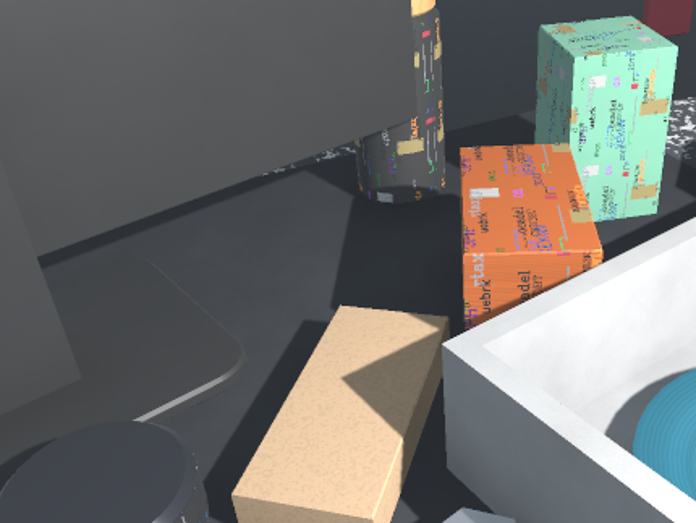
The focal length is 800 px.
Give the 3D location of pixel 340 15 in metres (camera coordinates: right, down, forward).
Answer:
(-0.004, -0.148, 0.489)

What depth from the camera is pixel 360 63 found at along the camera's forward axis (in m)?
0.510

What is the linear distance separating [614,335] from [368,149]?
0.261 metres

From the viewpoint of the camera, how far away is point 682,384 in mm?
380

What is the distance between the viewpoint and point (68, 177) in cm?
42.9

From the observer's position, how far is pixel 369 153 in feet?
1.923

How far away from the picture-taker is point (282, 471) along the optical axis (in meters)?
0.349

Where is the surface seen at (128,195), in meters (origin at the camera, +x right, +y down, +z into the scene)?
(-0.121, -0.036, 0.453)

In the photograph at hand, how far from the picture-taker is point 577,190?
43.2 centimetres

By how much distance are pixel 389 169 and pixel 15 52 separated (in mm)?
270

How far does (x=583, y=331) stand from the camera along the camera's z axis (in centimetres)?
36.8

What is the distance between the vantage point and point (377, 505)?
1.075 ft

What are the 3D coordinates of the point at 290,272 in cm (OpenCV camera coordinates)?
(-3.8, 0.8, 54.0)

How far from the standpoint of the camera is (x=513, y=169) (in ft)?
1.513
